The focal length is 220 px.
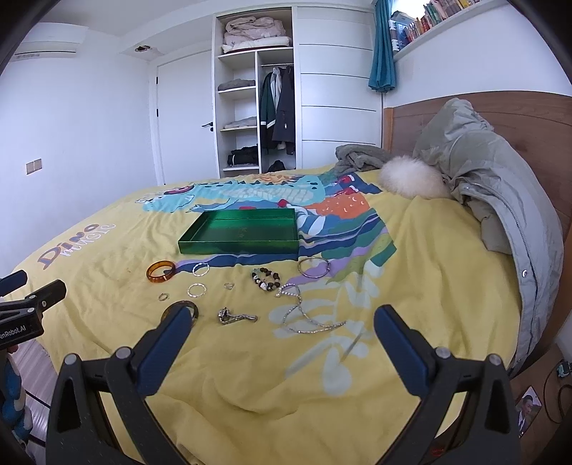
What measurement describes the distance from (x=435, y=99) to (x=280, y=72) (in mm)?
1430

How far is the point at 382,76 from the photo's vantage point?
108.9cm

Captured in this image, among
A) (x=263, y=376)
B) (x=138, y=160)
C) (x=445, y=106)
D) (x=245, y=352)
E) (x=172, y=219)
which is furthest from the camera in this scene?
(x=138, y=160)

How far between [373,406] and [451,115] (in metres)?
0.59

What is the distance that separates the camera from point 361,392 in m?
0.20

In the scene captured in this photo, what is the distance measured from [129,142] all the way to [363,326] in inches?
109.03

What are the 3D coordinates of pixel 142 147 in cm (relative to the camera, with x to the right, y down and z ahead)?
(-173.3, -114.8, 212.9)

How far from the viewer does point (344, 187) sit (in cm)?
87.8

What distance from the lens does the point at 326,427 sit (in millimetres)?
171

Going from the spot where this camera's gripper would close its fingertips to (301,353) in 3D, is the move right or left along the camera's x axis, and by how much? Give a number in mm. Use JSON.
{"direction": "right", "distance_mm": 23}

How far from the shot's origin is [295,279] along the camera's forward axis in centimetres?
41.6

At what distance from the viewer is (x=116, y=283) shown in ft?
1.31

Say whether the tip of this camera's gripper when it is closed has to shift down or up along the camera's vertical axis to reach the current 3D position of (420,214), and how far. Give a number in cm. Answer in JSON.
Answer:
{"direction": "up", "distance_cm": 9.1}

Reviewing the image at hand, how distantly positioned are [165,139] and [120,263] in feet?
8.12

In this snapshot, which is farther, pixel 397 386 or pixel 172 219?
pixel 172 219

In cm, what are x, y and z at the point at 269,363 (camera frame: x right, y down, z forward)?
(-1.8, 16.2, 25.8)

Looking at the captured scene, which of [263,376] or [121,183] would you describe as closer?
[263,376]

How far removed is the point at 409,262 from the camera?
1.008 ft

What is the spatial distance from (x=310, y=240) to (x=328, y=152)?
4.607ft

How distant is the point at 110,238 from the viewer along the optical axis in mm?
608

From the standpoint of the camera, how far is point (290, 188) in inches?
39.54

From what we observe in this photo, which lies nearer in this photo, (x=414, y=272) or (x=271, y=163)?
(x=414, y=272)

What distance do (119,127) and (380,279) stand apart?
2693 mm

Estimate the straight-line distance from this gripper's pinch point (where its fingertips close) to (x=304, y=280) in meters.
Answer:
0.29

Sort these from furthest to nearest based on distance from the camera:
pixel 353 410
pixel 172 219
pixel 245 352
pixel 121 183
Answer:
pixel 121 183
pixel 172 219
pixel 245 352
pixel 353 410

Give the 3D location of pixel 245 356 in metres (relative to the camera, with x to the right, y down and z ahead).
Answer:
(-0.052, 0.158, 0.268)

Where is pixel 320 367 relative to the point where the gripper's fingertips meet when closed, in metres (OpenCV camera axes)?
(0.046, 0.126, 0.116)
